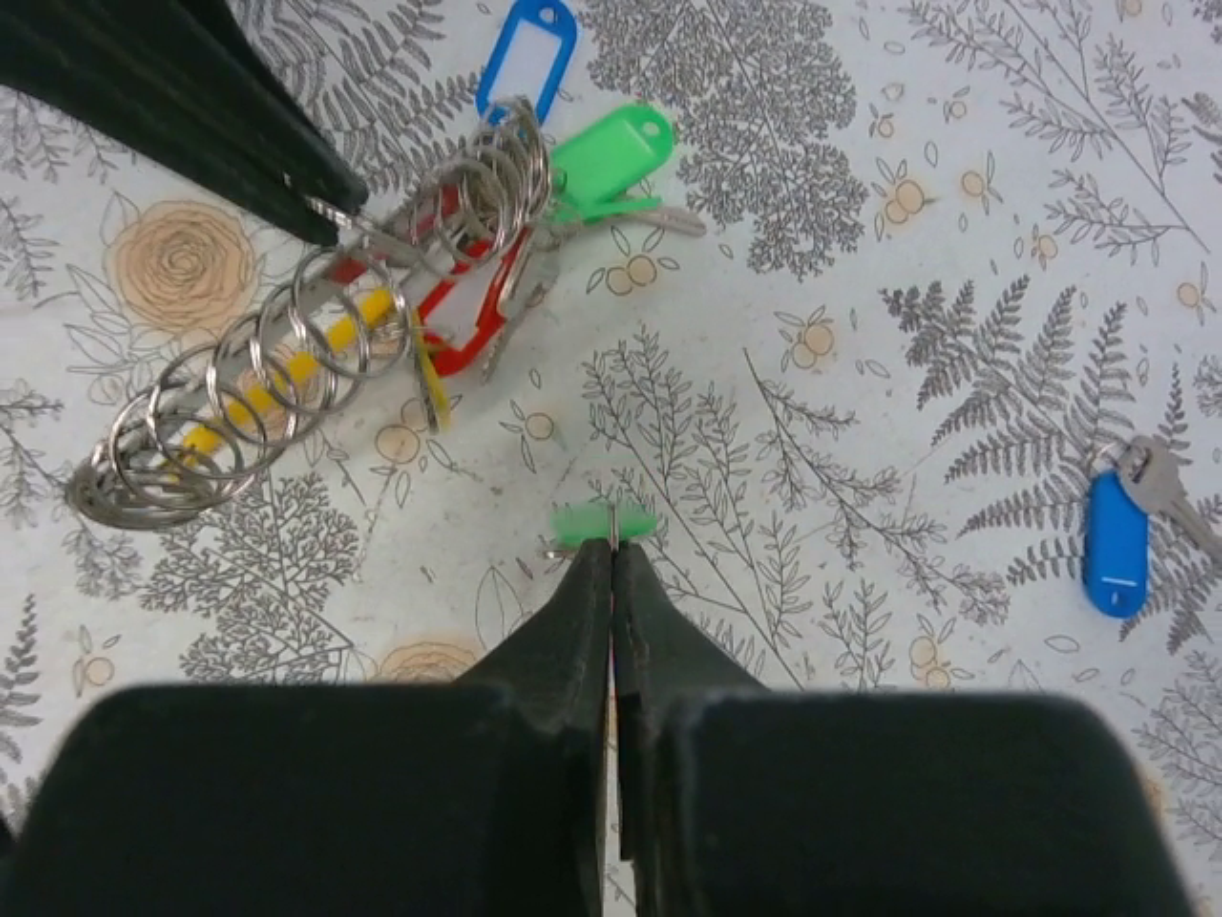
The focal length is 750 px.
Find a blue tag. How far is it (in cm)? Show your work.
Location: (1117, 526)
Endpoints: (1116, 472), (1116, 618)
Size in the image = 618 - 472 = 146 px
Real size ~ 4.8 cm
Distance from the camera = focal length * real size / size in the image = 750 * 4.8 / 146 = 24.7 cm
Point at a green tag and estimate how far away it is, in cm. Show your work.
Location: (621, 148)
Endpoints: (592, 126), (632, 186)
Size in the image = sqrt((632 - 592)**2 + (186 - 126)**2) = 72 px
Real size ~ 2.2 cm
Distance from the camera = focal length * real size / size in the image = 750 * 2.2 / 72 = 22.9 cm
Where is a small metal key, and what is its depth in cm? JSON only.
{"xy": [1152, 486], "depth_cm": 24.8}
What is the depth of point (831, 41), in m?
0.249
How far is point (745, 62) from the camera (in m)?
0.244
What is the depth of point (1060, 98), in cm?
25.9
